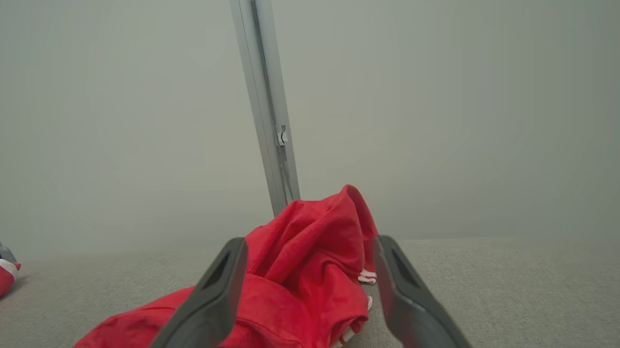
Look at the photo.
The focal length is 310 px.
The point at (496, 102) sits 23.1 inches from the camera.
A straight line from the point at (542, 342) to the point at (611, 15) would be 22.3 inches long.
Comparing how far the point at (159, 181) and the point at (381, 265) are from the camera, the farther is the point at (159, 181).
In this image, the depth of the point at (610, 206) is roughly 23.2 inches.
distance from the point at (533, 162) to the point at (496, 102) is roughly 5.4 inches
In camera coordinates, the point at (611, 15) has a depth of 20.3 inches.
